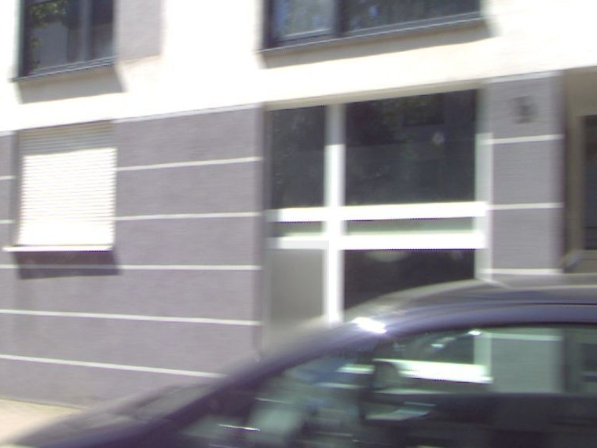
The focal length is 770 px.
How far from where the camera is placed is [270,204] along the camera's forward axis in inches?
298

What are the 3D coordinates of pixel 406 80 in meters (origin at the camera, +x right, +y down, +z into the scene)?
(0.89, -1.19, 7.07)

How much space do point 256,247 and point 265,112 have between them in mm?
1269

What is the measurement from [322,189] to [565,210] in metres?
3.23

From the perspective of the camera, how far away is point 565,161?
6973mm

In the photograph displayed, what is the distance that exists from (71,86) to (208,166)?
6.57ft

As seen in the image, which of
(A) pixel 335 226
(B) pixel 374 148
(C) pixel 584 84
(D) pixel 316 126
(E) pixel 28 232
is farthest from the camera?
(B) pixel 374 148

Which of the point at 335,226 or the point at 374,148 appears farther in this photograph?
the point at 374,148

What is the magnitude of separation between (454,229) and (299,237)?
1.36 m

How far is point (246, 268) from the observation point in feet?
24.5

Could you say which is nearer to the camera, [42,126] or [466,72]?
[466,72]

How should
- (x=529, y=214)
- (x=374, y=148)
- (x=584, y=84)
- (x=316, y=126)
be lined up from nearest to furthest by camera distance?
(x=529, y=214) < (x=584, y=84) < (x=316, y=126) < (x=374, y=148)

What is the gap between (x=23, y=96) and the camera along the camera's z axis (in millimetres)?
8620

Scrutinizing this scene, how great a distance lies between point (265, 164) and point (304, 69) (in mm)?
923

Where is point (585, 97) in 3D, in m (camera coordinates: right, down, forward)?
(2.82, -1.21, 8.56)

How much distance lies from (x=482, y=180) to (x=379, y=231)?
0.96 meters

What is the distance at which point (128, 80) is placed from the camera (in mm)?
8089

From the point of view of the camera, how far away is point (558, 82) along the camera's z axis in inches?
262

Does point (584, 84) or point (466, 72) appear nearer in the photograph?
point (466, 72)

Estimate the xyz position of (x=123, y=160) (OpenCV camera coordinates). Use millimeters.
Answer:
(-1865, -653, 8045)

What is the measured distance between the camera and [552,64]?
6692 mm

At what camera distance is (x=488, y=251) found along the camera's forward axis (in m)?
6.86

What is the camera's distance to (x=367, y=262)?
28.4ft
